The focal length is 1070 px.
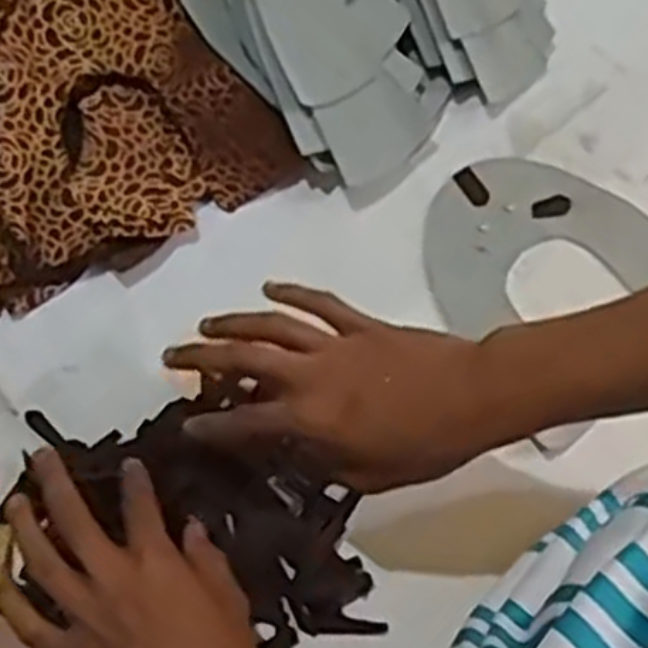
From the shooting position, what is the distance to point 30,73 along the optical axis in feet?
2.088

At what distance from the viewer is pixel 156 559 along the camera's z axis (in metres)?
0.492

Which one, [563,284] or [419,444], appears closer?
[419,444]

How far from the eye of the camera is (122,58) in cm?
65.2

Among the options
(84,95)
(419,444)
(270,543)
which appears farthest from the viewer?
(84,95)

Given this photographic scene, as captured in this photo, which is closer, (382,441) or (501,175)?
(382,441)

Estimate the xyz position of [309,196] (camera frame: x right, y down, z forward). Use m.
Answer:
(-0.009, -0.077, 0.658)

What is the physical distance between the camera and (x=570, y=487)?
612 millimetres

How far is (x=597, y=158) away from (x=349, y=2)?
180 mm

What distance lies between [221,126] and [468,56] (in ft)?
0.522

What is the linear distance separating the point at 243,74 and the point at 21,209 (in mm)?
154

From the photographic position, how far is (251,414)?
0.532 m

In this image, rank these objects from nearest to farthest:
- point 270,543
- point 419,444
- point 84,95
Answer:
point 419,444
point 270,543
point 84,95

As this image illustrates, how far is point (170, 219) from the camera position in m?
0.634

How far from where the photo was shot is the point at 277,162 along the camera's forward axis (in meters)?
0.646

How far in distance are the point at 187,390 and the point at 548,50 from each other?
312 mm

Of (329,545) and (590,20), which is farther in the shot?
(590,20)

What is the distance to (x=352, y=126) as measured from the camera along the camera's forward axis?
64.7cm

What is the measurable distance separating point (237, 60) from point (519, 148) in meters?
0.181

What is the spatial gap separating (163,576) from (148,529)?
0.030 metres

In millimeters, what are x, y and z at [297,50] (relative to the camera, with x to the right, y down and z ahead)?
(-16, -160, 639)

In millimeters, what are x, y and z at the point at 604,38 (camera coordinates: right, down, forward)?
(177, -179, 693)

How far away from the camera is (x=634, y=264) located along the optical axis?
0.650m
